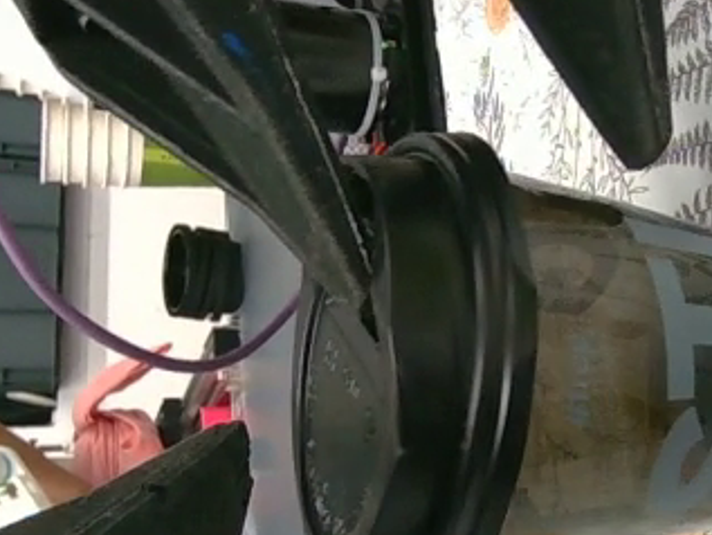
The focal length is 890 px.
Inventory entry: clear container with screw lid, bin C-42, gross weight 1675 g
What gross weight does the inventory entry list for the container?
The entry lists a gross weight of 1675 g.
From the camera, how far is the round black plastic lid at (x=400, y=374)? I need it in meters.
roughly 0.130 meters
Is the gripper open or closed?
Open
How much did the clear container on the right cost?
Can't tell from the photo
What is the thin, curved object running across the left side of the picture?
A purple cable
